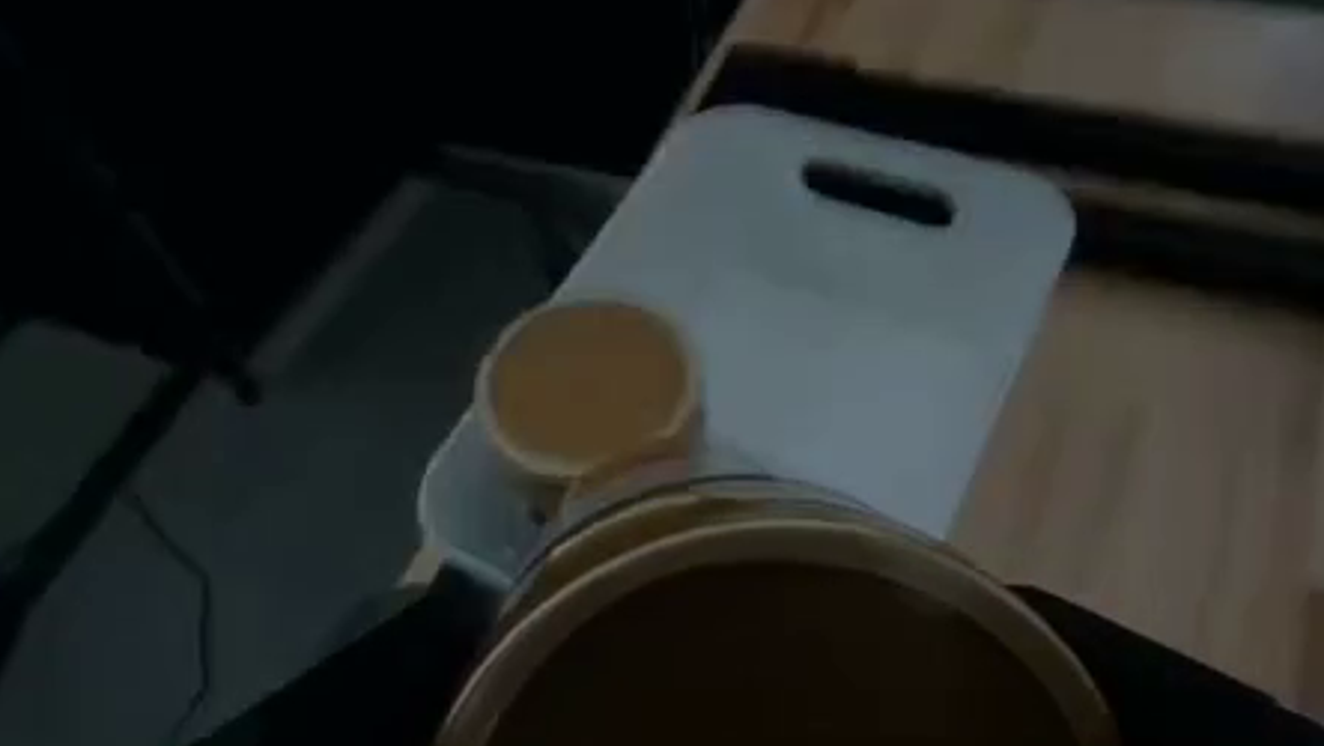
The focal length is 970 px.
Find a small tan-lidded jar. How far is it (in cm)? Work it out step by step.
Position in the image: (585, 377)
Edge pixels: (488, 433), (686, 349)
Apparent size = sqrt((686 - 488)**2 + (433 - 349)**2) = 215 px
Real size ~ 5.3 cm
Distance = focal length * real size / apparent size = 970 * 5.3 / 215 = 23.9 cm
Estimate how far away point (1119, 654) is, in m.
0.09
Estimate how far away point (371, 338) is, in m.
1.63
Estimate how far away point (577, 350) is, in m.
0.24
